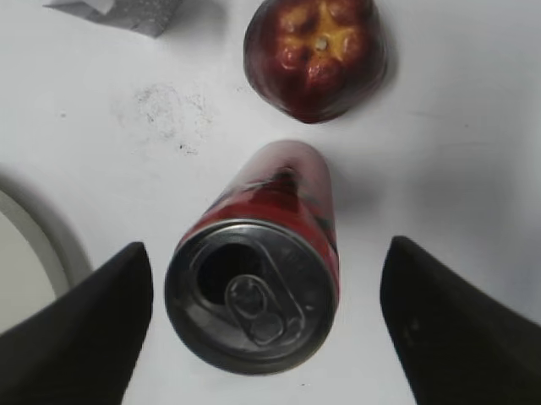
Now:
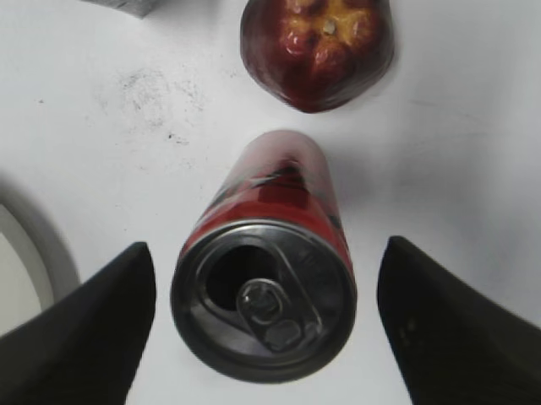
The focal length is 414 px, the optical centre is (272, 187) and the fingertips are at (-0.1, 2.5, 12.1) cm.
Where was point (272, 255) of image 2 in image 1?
[258, 253]
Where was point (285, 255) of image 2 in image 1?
[269, 253]
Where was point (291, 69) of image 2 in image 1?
[286, 83]
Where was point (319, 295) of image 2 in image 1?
[302, 292]
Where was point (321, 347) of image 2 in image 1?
[305, 341]
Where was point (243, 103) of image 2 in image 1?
[250, 115]
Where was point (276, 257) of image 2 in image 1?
[261, 255]
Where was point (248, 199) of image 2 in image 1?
[238, 201]
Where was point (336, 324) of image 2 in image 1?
[319, 320]
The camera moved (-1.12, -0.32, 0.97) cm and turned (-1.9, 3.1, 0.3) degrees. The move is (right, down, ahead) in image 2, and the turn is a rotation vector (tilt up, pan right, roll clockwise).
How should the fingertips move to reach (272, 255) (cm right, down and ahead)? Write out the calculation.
Same point in image 1: (258, 253)
Lens distortion: small
With the camera's turn undone = (258, 253) rotated by (1.9, -3.1, -0.3) degrees = (236, 239)
Parallax in x = 236 - 272 = -36 px
Pixels from centre = 236 - 272 = -36 px
Depth = (focal length * move right - pixels from centre * move ahead) / parallax = (414 * (-1.12) - (-36) * 0.97) / (-36) = (-463.68 - (-34.92)) / (-36) = -428.76 / (-36) = 11.9 cm
Right of the camera = (x - centre x) * depth / focal length = (272 - 272) * 11.9 / 414 = 0.0 cm
Down from the camera = (y - centre y) * depth / focal length = (255 - 187) * 11.9 / 414 = 2.0 cm
Offset = (right, down, depth) - fingertips = (0.0, 2.0, 11.9) - (-0.1, 2.5, 12.1) = (0.1, -0.5, -0.2) cm
Between the fingers? yes
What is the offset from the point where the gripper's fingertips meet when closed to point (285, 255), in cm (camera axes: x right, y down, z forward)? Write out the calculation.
Same point in image 1: (269, 253)
Lens distortion: small
With the camera's turn undone = (269, 253) rotated by (1.9, -3.1, -0.3) degrees = (247, 239)
Parallax in x = 247 - 285 = -38 px
Pixels from centre = 247 - 272 = -25 px
Depth = (focal length * move right - pixels from centre * move ahead) / parallax = (414 * (-1.12) - (-25) * 0.97) / (-38) = (-463.68 - (-24.25)) / (-38) = -439.43 / (-38) = 11.6 cm
Right of the camera = (x - centre x) * depth / focal length = (285 - 272) * 11.6 / 414 = 0.4 cm
Down from the camera = (y - centre y) * depth / focal length = (255 - 187) * 11.6 / 414 = 1.9 cm
Offset = (right, down, depth) - fingertips = (0.4, 1.9, 11.6) - (-0.1, 2.5, 12.1) = (0.5, -0.6, -0.5) cm
Between the fingers? yes
